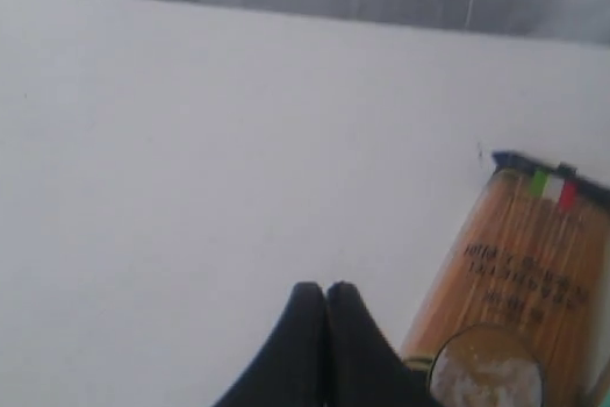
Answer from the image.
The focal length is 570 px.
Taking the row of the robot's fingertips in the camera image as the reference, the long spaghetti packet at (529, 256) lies above it.
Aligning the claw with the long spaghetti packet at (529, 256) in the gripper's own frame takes 12 cm right and 10 cm down.
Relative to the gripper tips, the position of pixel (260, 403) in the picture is lower.
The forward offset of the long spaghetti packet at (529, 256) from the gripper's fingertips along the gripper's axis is 21 cm.
